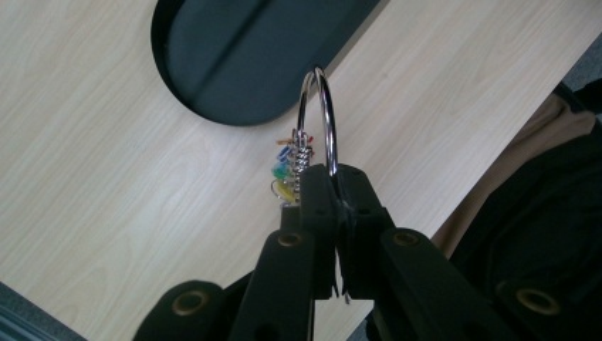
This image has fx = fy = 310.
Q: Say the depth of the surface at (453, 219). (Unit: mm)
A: That's 393mm.
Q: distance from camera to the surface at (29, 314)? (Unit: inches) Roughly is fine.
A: It's 12in away.
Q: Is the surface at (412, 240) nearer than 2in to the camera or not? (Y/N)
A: N
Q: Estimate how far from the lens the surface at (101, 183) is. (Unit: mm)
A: 305mm, roughly.
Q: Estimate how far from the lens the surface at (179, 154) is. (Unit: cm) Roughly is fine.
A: 31cm from the camera.
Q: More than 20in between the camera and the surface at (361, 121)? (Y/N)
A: N
